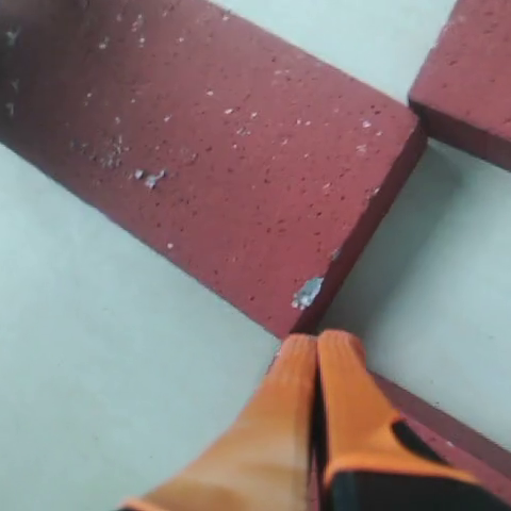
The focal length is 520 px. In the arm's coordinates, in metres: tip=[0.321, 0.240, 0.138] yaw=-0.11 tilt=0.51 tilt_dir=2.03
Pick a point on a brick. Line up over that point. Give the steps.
Brick: at (286, 159)
Where the gripper would land: (400, 317)
Error right in the picture ≈ -0.046 m
Error up in the picture ≈ 0.073 m
Picture right, in the arm's axes = (cos(yaw), sin(yaw)) = (cos(-0.11), sin(-0.11)) = (0.994, -0.110)
Picture up, in the arm's axes = (-sin(yaw), cos(yaw)) = (0.110, 0.994)
Move = error right × picture right + error up × picture up = -0.046 × (0.994, -0.110) + 0.073 × (0.110, 0.994) = (-0.038, 0.078) m
New position = tip + move = (0.321, 0.240) + (-0.038, 0.078) = (0.283, 0.318) m
Distance to move = √((-0.038)² + 0.078²) = 0.087 m
Already lined up (within 0.02 m)? 0.087 ≥ 0.02, so no
